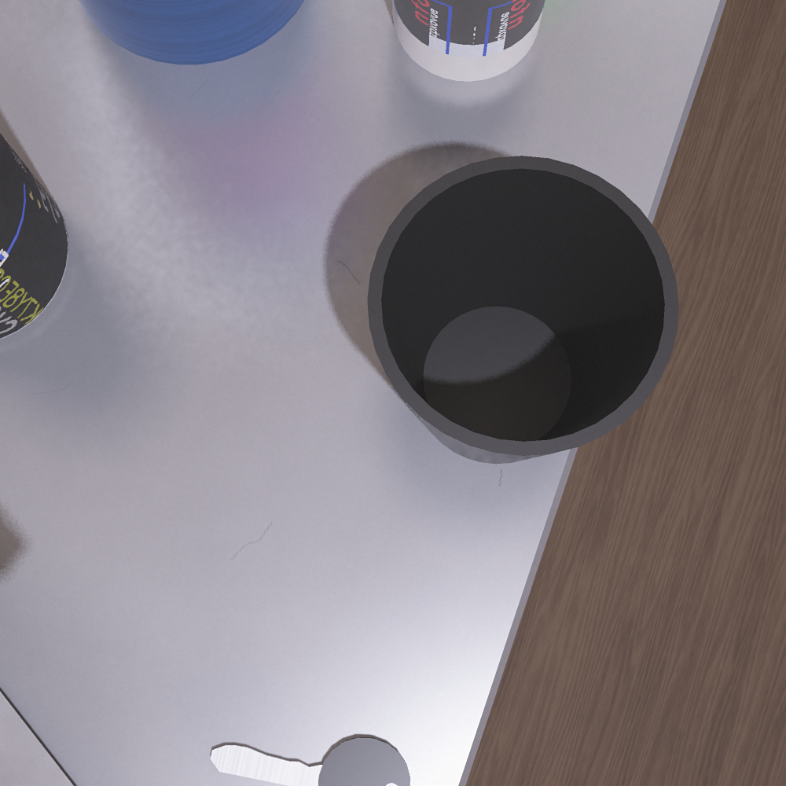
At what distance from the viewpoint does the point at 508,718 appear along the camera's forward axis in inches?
39.18

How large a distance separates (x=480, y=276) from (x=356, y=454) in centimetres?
6.0

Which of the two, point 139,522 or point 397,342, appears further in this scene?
point 139,522

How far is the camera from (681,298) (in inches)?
41.97

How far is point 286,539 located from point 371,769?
0.210 ft

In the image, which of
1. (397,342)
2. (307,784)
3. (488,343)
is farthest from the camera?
(488,343)

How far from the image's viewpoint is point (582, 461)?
1.04 m

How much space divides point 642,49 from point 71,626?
0.23 m

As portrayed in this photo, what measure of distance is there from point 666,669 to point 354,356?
0.74 m

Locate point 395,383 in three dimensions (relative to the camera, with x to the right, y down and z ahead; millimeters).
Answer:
(1, -2, 257)

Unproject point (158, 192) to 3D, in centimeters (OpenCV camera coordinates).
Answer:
(-6.8, -5.8, 35.0)

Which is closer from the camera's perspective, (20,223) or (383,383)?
(20,223)

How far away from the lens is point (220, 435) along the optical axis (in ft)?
1.10

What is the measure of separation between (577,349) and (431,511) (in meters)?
0.06

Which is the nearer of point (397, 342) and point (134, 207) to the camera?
point (397, 342)

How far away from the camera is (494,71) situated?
0.35 m

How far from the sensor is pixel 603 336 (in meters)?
0.30

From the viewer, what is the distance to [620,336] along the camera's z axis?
0.29 meters

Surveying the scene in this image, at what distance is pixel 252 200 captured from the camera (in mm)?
350

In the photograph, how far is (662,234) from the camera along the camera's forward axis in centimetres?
107.8

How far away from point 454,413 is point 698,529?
2.432 ft

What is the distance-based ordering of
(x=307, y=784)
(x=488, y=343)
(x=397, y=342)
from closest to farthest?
(x=397, y=342)
(x=307, y=784)
(x=488, y=343)

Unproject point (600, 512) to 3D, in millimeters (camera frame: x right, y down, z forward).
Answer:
(176, 101, 1029)
